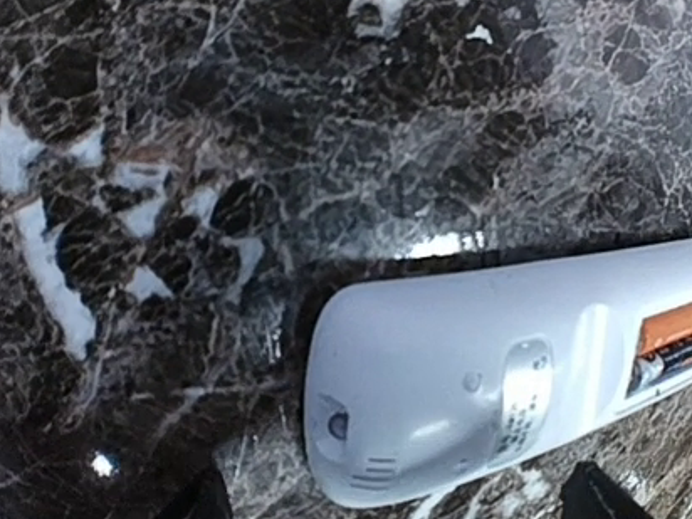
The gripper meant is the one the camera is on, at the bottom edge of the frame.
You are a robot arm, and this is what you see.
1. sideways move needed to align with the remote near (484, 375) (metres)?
Probably 0.015 m right.
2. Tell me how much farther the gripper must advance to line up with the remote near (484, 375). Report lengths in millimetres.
Approximately 12 mm.
